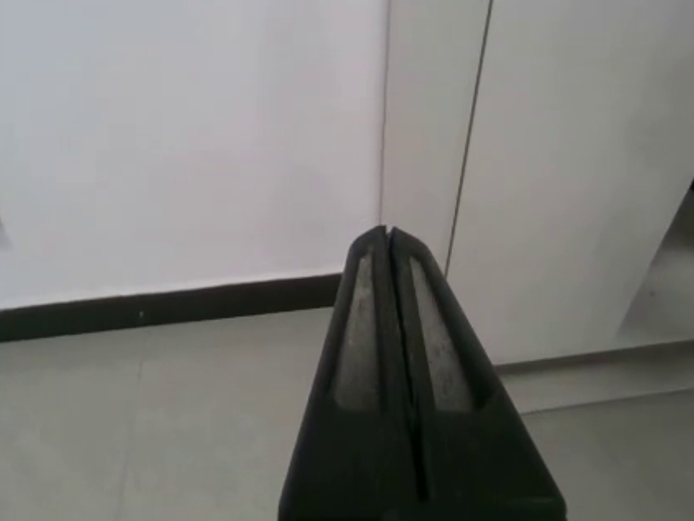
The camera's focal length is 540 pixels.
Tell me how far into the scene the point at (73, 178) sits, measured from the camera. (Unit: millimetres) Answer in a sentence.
The point at (73, 178) has a depth from the camera of 538 mm.

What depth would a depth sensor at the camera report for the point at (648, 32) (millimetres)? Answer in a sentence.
The distance between the lens and the point at (648, 32) is 321 mm.

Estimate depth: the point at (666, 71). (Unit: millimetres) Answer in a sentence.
The point at (666, 71) sits 341 mm from the camera.

